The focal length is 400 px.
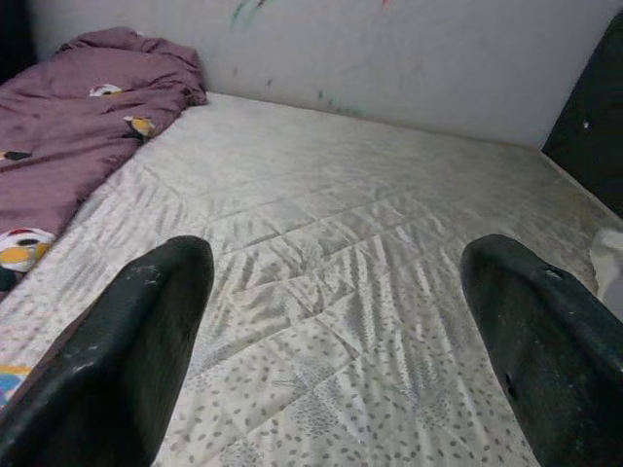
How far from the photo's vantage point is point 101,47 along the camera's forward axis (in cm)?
117.5

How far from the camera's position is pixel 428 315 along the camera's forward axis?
613 mm

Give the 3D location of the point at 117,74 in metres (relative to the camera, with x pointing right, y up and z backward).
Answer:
(-0.542, 0.441, -1.092)

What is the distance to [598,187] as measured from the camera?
1110 millimetres

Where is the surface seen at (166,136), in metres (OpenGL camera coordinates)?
(-0.360, 0.238, -0.972)

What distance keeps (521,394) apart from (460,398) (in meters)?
0.480

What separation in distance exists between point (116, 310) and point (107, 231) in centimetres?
66.6

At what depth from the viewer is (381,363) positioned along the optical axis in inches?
20.62

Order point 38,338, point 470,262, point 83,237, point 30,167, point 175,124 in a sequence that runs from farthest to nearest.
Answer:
point 175,124
point 30,167
point 83,237
point 38,338
point 470,262

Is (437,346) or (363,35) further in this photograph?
(363,35)

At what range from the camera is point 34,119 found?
0.863 m

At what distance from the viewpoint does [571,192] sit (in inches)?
44.27

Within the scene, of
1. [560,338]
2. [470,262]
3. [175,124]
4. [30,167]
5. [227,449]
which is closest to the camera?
[560,338]

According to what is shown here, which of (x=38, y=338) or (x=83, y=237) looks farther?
(x=83, y=237)

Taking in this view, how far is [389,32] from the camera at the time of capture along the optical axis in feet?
3.961

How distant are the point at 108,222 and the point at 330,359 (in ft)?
1.453

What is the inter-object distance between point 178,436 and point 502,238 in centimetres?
41.9

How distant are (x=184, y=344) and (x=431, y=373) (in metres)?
0.502

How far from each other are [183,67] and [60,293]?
0.859 metres

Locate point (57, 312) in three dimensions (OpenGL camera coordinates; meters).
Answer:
(-0.330, -0.102, -0.510)

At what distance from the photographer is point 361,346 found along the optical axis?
54.0 cm

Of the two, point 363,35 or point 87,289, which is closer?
point 87,289

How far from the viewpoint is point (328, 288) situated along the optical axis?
62.6 centimetres
